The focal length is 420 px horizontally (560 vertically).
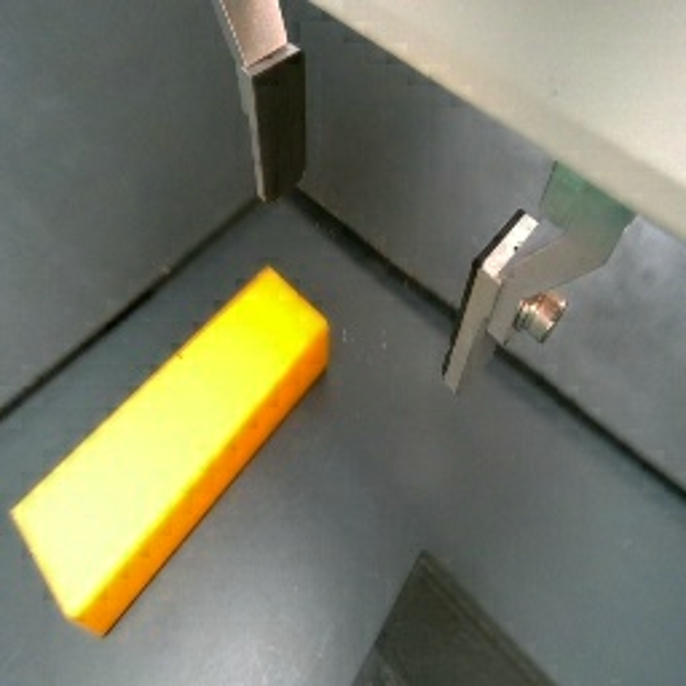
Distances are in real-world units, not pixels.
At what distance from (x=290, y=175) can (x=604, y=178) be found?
0.374 ft

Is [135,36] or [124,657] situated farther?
[135,36]

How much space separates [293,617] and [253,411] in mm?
74

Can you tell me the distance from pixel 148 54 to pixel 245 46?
7.02 inches

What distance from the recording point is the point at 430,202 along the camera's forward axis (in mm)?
273

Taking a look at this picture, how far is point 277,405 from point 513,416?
137 millimetres

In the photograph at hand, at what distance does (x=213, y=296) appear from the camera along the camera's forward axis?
27.7cm

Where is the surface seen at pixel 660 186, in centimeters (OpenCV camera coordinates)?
(4.4, -1.6, 5.7)

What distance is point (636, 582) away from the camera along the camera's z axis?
0.670ft

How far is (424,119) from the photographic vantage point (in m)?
0.27

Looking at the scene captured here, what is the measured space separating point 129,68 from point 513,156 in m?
0.24

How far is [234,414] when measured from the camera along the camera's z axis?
0.668 feet

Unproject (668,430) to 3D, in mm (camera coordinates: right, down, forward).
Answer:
(177, 34, 221)

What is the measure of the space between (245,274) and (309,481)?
0.12 metres

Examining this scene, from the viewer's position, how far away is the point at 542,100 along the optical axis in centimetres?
6.3

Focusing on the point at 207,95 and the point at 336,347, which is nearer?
the point at 336,347

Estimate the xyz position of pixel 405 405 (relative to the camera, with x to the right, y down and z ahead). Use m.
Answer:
(0.041, 0.026, 0.245)

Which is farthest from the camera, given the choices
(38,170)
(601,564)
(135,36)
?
(135,36)

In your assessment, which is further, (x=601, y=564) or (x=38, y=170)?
(x=38, y=170)

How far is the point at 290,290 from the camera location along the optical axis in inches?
9.47

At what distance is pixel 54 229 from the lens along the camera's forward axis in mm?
237

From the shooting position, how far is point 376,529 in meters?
0.21

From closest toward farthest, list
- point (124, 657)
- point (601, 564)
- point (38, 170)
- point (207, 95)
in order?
point (124, 657) → point (601, 564) → point (38, 170) → point (207, 95)
